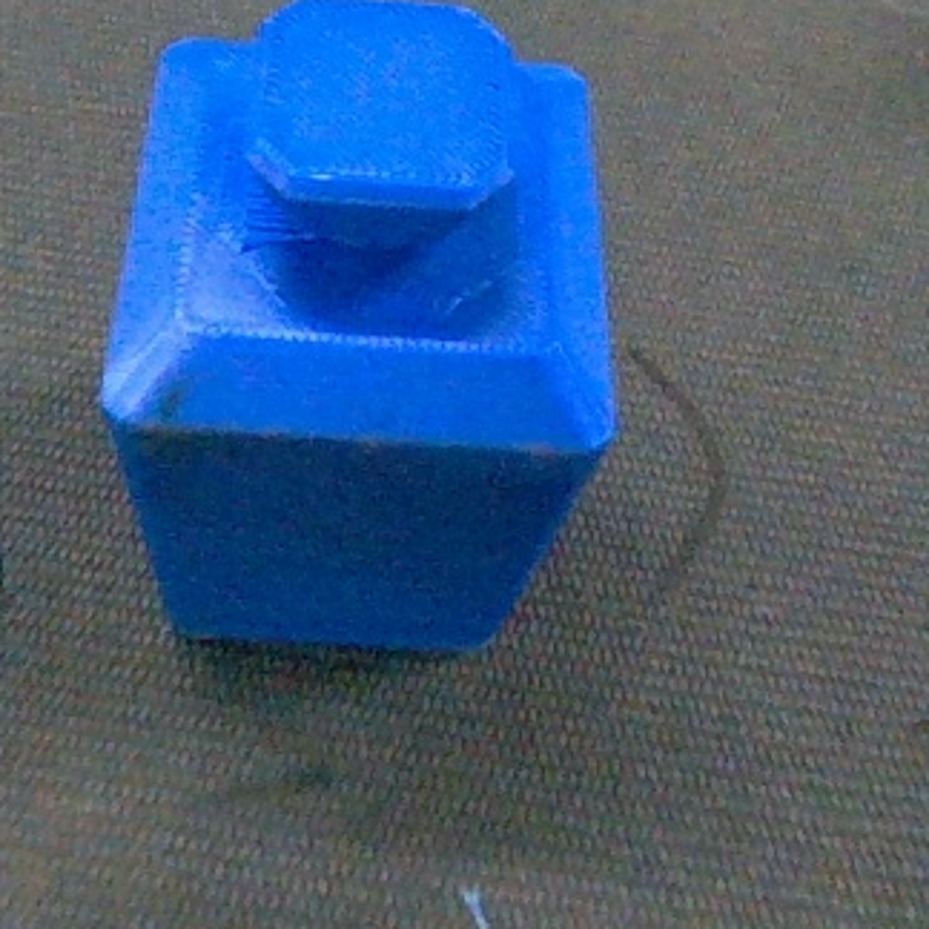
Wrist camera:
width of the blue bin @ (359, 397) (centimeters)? 4.5cm
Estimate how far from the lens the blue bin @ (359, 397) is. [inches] 4.0in
